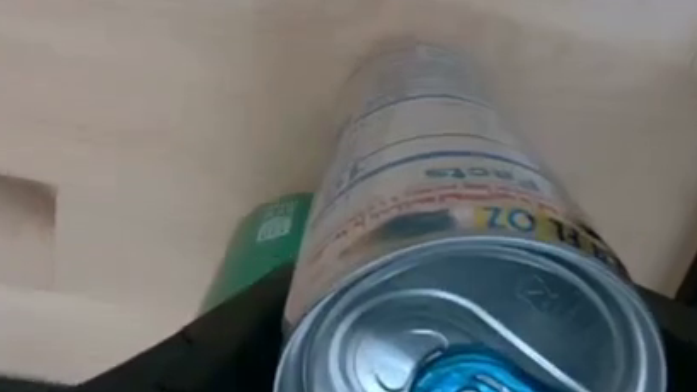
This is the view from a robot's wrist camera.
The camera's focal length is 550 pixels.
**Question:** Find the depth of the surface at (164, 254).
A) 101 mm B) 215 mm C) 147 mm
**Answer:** B) 215 mm

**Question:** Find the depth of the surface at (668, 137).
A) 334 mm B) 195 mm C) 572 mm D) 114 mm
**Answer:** B) 195 mm

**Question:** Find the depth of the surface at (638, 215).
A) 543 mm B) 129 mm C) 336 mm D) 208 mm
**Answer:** D) 208 mm

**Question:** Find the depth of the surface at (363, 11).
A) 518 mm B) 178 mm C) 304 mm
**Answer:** B) 178 mm

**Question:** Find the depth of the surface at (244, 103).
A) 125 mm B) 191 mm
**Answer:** B) 191 mm

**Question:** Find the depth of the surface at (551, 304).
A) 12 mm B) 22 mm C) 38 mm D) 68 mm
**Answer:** D) 68 mm

